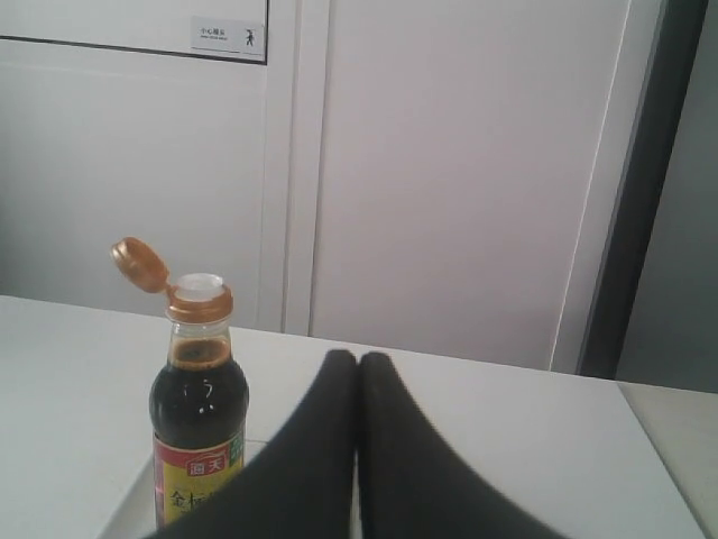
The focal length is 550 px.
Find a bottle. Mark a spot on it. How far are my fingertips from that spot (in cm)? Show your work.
Where the fingertips would meet: at (355, 392), depth ~ 12.0 cm
Bottle: at (201, 421), depth ~ 36.2 cm
Forward = object depth - fingertip depth = 36.2 - 12.0 = 24.2 cm
Right of the fingertips ~ -10.1 cm
Down from the fingertips ~ 8.3 cm
Total distance = sqrt(forward**2 + right**2 + down**2) = sqrt(24.2**2 + (-10.1)**2 + 8.3**2) = 27.5 cm
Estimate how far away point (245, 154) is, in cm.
122.8
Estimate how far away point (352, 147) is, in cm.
118.9
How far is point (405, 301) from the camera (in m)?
1.268
